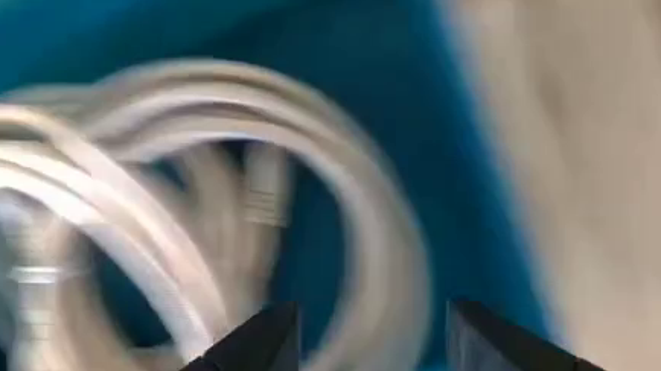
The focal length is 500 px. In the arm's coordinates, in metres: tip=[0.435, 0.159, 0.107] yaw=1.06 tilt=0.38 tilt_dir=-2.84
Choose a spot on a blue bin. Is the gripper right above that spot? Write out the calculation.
Blue bin: at (337, 22)
Spot straight below the gripper: (419, 278)
Offset right in the picture ≈ -0.034 m
Offset up in the picture ≈ 0.093 m
Picture right, in the arm's axes = (cos(yaw), sin(yaw)) = (cos(1.06), sin(1.06)) = (0.489, 0.872)
Picture up, in the arm's axes = (-sin(yaw), cos(yaw)) = (-0.872, 0.489)
Move = offset right × picture right + offset up × picture up = -0.034 × (0.489, 0.872) + 0.093 × (-0.872, 0.489) = (-0.098, 0.016) m
Goal = tip + move = (0.435, 0.159) + (-0.098, 0.016) = (0.337, 0.175) m
Length of the move = √((-0.098)² + 0.016²) = 0.099 m
Lined up (within 0.02 m)? 0.099 ≥ 0.02, so no
